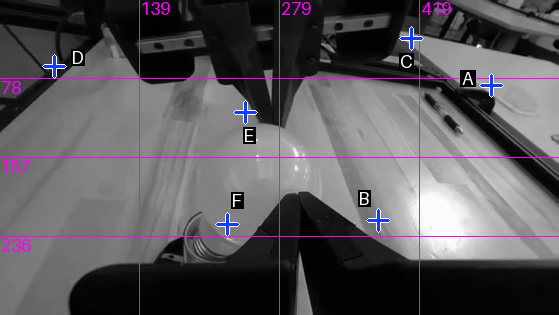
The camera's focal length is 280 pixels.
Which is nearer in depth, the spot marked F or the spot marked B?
The spot marked F is the nearer one.

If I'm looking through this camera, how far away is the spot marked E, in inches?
16.4 inches.

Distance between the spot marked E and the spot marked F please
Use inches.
My estimate is 12.5 inches.

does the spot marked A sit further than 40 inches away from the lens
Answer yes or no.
No

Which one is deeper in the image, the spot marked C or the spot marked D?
My answer is the spot marked C.

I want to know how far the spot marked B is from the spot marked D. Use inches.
Estimated: 20.1 inches.

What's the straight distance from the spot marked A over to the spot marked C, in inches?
Approximately 14.1 inches.

